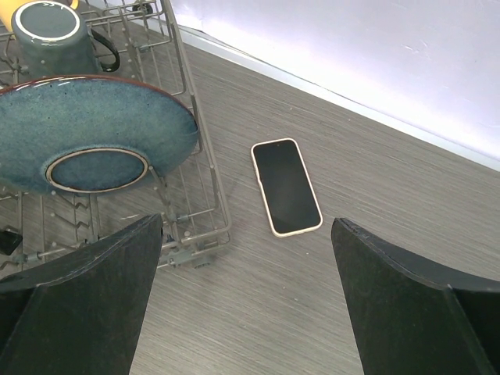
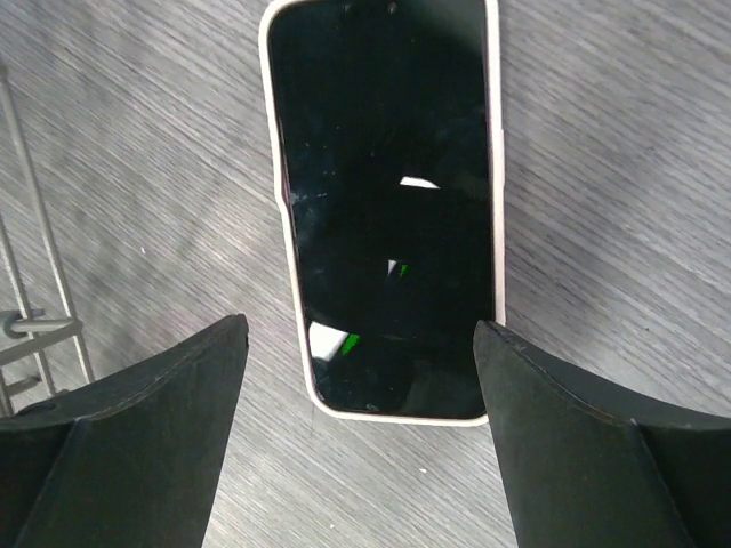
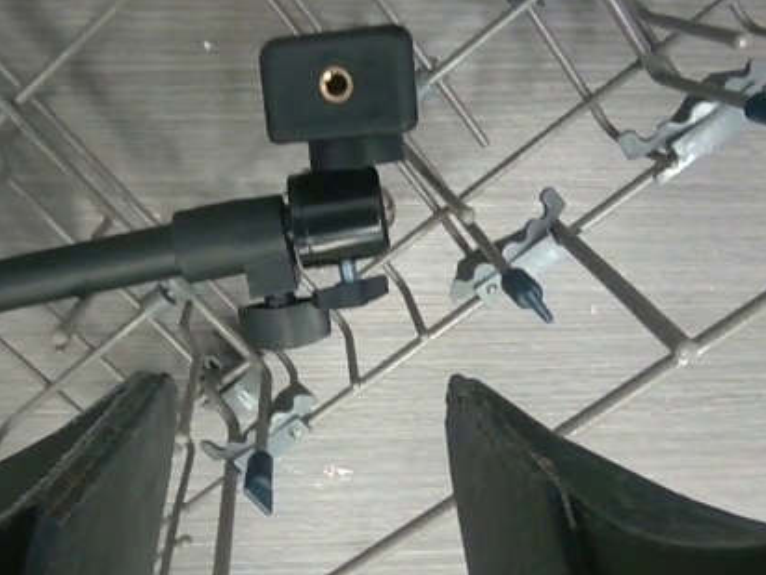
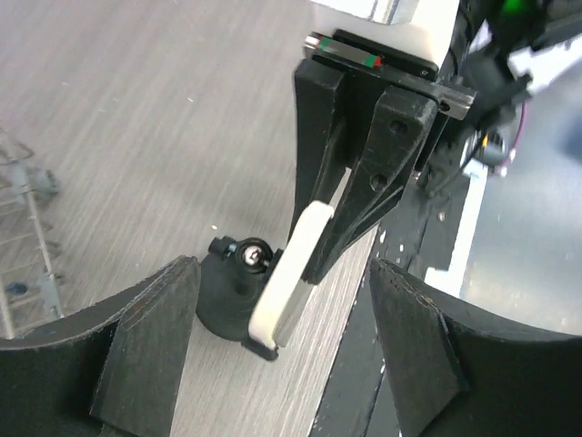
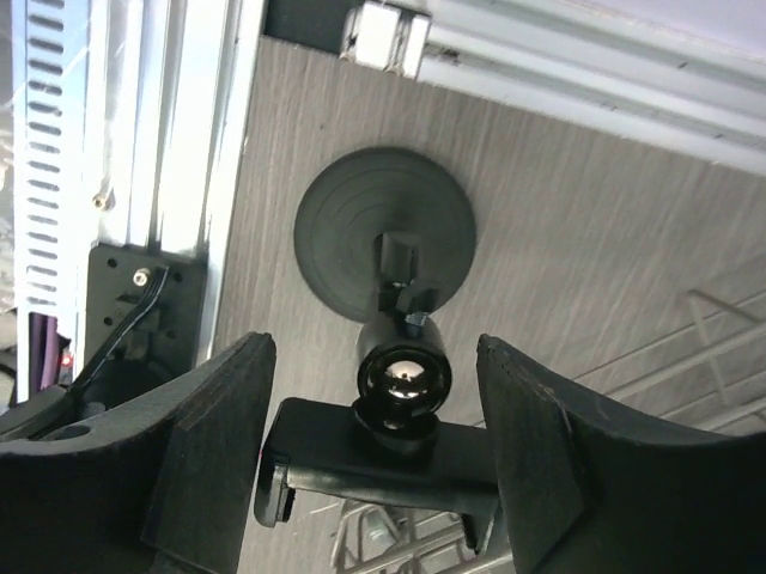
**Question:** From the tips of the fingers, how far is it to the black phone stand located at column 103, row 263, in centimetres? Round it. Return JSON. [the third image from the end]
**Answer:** {"value_cm": 9}

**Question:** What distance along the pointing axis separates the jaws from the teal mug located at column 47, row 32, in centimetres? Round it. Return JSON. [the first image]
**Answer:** {"value_cm": 31}

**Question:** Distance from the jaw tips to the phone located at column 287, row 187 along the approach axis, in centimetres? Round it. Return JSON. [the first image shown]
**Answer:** {"value_cm": 21}

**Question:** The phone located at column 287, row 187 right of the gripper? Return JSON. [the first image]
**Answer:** {"value": true}

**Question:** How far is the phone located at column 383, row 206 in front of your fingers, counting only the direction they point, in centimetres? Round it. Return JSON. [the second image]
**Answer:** {"value_cm": 3}

